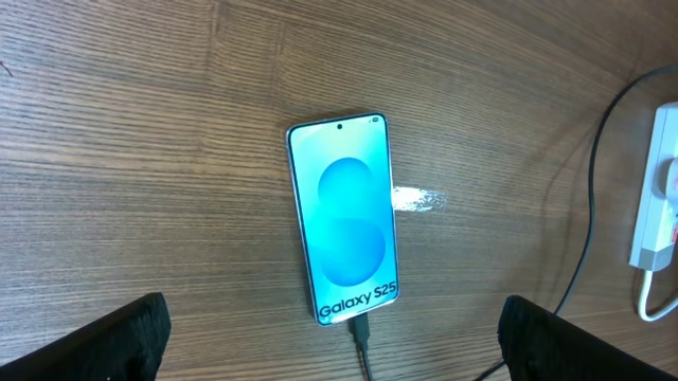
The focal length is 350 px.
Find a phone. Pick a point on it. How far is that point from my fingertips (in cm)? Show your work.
Where the fingertips would meet: at (336, 312), depth: about 9.5 cm
Phone: at (337, 147), depth: about 22.1 cm
Ahead = object depth - fingertip depth = 22.1 - 9.5 = 12.6 cm
Right of the fingertips: about 0.0 cm
Down from the fingertips: about -6.2 cm
Straight-line distance = sqrt(ahead^2 + right^2 + down^2) = sqrt(12.6^2 + 0.0^2 + (-6.2)^2) = 14.0 cm
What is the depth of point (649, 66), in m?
0.36
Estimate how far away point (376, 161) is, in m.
0.23
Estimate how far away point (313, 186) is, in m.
0.22
